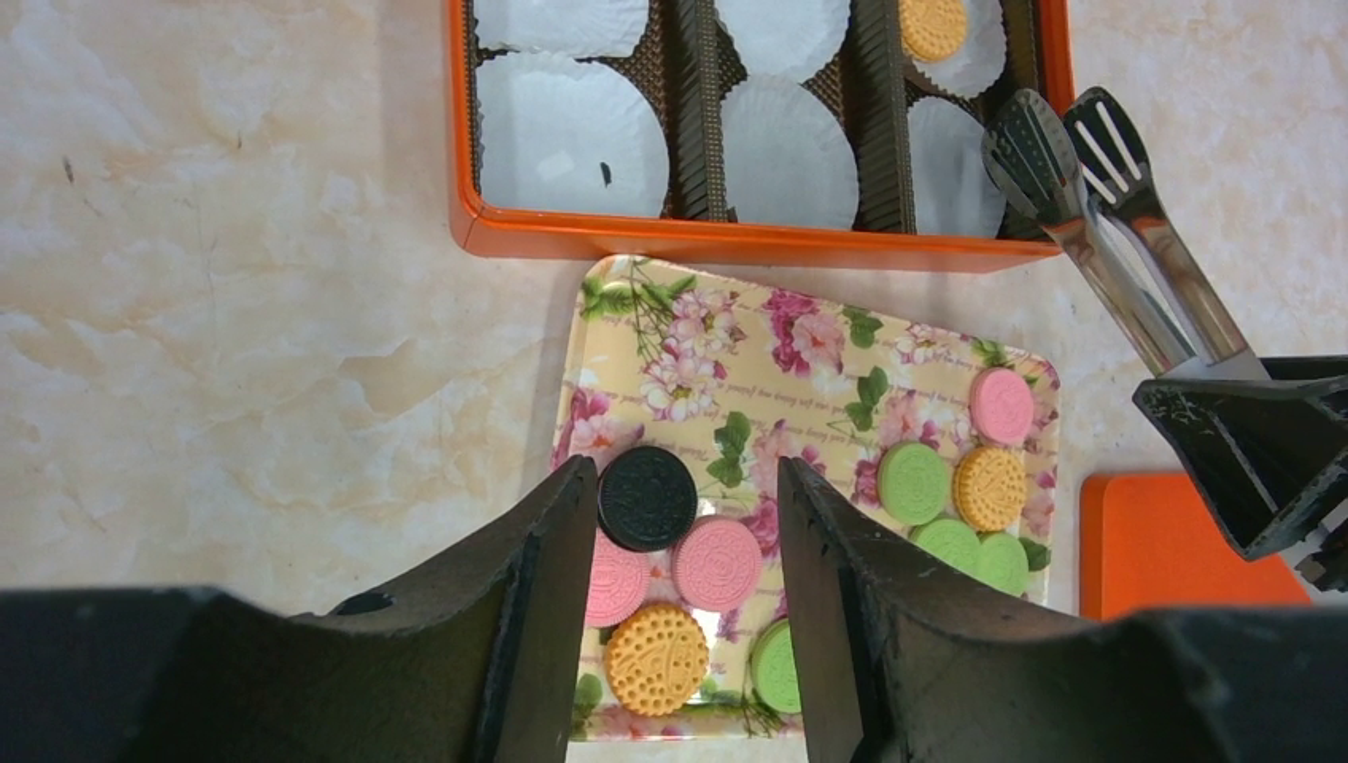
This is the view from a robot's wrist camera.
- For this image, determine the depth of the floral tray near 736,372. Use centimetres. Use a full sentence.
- From the lens, the floral tray near 736,372 is about 34 cm away.
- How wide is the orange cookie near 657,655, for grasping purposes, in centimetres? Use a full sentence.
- A gripper closing on the orange cookie near 657,655 needs an opening of about 5 cm.
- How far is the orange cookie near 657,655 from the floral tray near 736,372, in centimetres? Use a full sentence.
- distance from the orange cookie near 657,655 to the floral tray near 736,372 is roughly 14 cm
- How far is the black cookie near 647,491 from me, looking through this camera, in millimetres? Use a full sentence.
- The black cookie near 647,491 appears at a camera distance of 305 mm.
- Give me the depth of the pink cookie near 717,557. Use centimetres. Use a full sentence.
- From where the picture was taken, the pink cookie near 717,557 is about 32 cm away.
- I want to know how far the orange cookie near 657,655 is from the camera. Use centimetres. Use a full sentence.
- The range from the camera to the orange cookie near 657,655 is 31 cm.
